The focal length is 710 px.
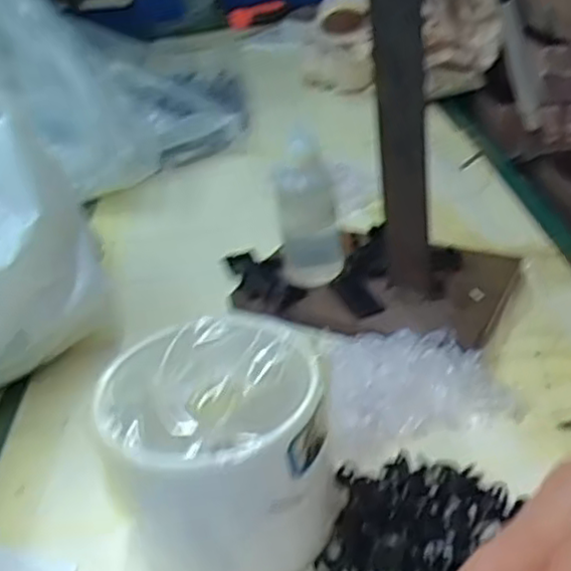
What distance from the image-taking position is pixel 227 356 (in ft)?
0.920

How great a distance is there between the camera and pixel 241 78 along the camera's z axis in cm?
83.3

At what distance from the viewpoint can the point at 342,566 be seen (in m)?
0.270

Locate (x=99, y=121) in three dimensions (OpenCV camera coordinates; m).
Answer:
(-0.150, -0.132, 0.571)

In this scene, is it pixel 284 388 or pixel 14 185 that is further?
pixel 14 185

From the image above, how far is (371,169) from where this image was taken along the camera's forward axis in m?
0.585

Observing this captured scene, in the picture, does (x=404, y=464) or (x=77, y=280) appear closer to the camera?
(x=404, y=464)

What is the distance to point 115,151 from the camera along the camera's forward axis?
58.1 centimetres

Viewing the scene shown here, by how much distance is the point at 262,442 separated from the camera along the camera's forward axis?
0.233 meters

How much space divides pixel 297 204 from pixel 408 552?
200mm

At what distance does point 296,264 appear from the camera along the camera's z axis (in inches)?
17.42

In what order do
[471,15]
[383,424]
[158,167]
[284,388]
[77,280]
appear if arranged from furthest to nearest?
1. [471,15]
2. [158,167]
3. [77,280]
4. [383,424]
5. [284,388]

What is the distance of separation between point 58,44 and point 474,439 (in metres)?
0.459

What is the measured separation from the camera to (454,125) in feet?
2.123

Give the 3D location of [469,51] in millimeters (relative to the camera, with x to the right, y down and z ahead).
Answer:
(178, -225, 688)

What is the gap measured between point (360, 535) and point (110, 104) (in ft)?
1.432

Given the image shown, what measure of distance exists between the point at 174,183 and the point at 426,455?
369 millimetres

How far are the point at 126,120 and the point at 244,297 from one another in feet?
0.807

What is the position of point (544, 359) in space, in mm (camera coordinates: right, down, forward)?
(132, 38, 363)

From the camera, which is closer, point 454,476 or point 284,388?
point 284,388

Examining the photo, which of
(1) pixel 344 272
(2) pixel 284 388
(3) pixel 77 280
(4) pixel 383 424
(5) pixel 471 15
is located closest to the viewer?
(2) pixel 284 388

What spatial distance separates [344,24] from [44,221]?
45.0 centimetres

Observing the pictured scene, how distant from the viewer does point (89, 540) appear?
296 millimetres
